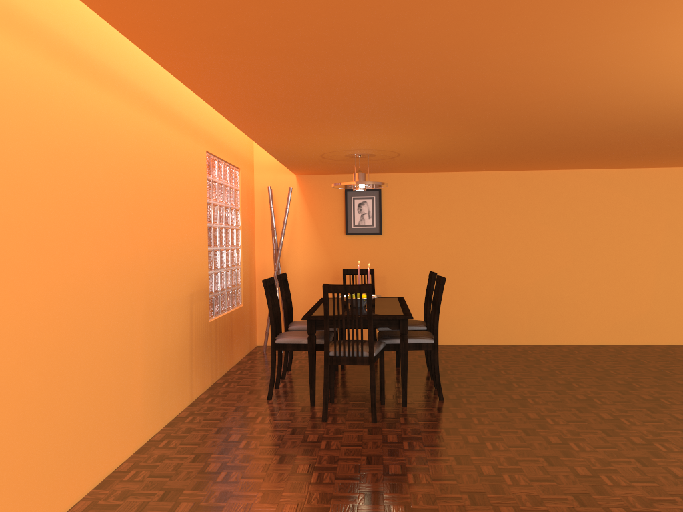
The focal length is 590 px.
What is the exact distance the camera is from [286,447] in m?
3.01

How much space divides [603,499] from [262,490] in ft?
4.55

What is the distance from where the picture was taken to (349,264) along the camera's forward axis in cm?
591

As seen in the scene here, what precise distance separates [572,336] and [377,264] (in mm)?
2037

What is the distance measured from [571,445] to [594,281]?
3.16 metres

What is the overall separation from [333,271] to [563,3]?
438 cm

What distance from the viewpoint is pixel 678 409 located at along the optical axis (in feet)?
11.7

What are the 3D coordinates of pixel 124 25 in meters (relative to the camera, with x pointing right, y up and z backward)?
(-0.67, 0.71, -1.81)

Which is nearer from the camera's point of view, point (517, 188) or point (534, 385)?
point (534, 385)

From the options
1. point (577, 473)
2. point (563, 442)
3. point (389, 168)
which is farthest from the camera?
point (389, 168)

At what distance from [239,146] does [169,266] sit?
209cm

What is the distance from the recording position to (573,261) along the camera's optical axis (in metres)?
5.78

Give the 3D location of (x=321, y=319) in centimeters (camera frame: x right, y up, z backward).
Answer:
(-13, -40, -370)

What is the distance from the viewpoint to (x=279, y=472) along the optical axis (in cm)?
268

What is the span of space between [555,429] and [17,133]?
293cm

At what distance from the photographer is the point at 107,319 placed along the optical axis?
268 centimetres

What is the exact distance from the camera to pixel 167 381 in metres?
3.44

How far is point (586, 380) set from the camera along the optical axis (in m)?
4.35

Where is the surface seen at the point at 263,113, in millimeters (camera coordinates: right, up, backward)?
(-404, 740, -3074)

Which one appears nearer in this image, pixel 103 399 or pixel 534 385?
pixel 103 399

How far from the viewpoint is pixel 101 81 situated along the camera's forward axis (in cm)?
265

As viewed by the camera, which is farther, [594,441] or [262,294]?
[262,294]

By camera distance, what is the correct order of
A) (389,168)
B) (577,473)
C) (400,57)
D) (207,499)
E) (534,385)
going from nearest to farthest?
(400,57), (207,499), (577,473), (534,385), (389,168)
